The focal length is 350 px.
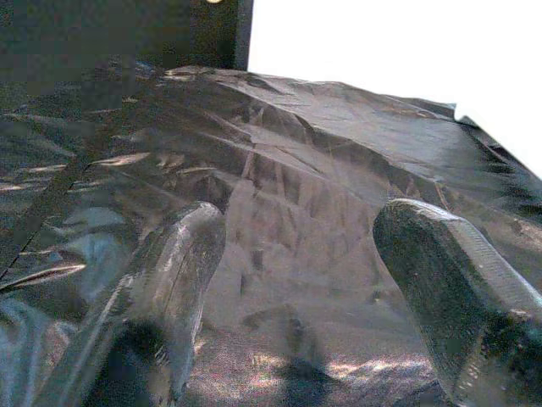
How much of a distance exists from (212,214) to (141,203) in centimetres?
17.3

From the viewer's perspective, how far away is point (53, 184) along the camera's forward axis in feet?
0.838

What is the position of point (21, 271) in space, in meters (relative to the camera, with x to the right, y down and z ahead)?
(-0.136, 0.036, 0.182)

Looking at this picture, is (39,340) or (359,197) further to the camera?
(359,197)

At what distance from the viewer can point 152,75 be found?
52.5cm

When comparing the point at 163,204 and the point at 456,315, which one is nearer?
the point at 456,315

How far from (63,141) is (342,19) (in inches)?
23.20

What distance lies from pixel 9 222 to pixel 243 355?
17.3cm

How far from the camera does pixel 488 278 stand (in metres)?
0.062

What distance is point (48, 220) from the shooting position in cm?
22.0

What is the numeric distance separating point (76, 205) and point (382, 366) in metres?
0.216

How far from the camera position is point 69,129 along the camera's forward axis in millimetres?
340

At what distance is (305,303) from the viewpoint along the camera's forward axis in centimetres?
19.1

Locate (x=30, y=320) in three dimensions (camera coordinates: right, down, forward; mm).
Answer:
(-113, 54, 158)

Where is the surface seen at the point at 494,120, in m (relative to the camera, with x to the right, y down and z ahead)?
(0.316, -0.121, 0.495)

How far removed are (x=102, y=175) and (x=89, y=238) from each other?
0.082m

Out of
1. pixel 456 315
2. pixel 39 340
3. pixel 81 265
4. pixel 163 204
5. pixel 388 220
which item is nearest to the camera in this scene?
pixel 456 315

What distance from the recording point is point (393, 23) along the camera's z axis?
27.58 inches

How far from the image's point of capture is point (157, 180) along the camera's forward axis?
11.01 inches

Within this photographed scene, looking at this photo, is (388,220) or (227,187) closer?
(388,220)

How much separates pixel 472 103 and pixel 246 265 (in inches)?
21.29

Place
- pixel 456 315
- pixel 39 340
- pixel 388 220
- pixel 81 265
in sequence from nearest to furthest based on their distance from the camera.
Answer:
pixel 456 315 → pixel 388 220 → pixel 39 340 → pixel 81 265

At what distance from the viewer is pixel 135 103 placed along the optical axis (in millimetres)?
425
